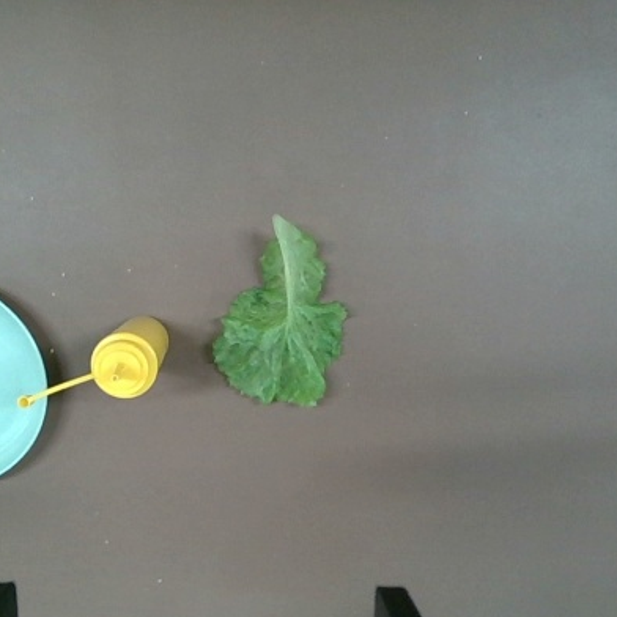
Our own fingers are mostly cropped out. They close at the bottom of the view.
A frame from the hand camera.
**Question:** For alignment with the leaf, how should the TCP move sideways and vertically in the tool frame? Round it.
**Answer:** right 4 cm and up 4 cm

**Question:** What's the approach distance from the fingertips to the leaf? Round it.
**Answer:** 40 cm

